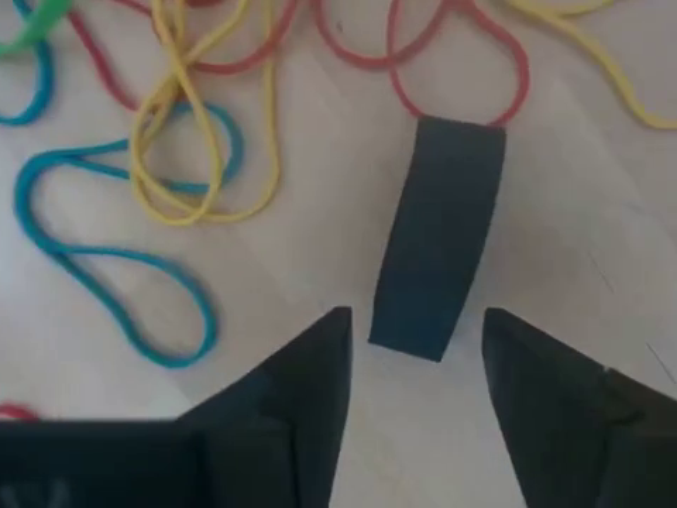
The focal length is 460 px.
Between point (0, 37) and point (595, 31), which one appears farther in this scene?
point (0, 37)

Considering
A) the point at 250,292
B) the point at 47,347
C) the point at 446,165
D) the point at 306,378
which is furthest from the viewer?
the point at 47,347

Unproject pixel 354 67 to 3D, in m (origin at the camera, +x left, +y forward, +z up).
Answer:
(-0.004, 0.119, 0.049)

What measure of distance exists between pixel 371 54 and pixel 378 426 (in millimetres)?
105

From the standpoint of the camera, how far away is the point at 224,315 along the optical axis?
0.141 m

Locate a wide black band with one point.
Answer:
(437, 232)

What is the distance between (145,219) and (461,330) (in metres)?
0.098

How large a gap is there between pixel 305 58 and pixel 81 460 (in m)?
0.109

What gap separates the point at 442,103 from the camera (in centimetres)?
11.5

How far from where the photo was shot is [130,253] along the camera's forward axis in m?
0.143

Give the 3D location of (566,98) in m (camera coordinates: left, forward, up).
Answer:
(-0.056, 0.108, 0.038)

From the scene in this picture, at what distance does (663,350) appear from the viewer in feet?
0.372

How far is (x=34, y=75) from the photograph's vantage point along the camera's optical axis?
5.53 inches

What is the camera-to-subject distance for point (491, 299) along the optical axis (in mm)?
122

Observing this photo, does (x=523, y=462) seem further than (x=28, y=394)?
No

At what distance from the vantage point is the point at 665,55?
102mm

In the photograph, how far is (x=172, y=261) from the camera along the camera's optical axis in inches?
5.58

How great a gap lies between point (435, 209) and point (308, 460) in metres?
0.061
